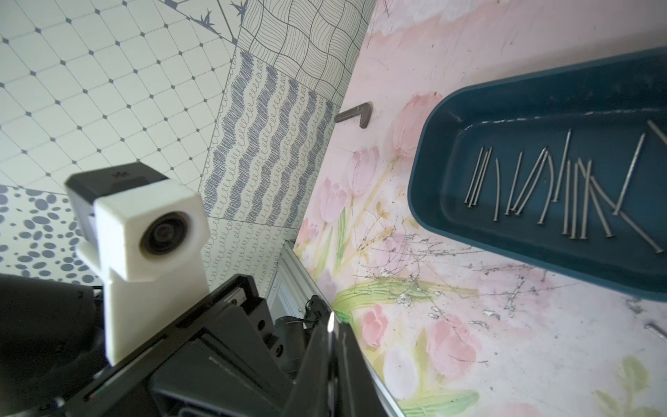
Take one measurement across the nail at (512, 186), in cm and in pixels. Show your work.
Real size ≈ 7.1 cm
Opposite edges: (506, 215), (520, 152)
Size in pixels = √((520 − 506)² + (215 − 152)²) = 65 px
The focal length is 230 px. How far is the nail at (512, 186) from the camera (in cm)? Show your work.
Distance = focal length × real size / size in pixels = 230 × 7.1 / 65 = 25.1 cm
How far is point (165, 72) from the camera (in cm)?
42.9
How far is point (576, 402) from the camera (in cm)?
21.2
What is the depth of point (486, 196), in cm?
29.3
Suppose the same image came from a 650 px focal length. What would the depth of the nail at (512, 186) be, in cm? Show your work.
Distance = focal length × real size / size in pixels = 650 × 7.1 / 65 = 71.0 cm
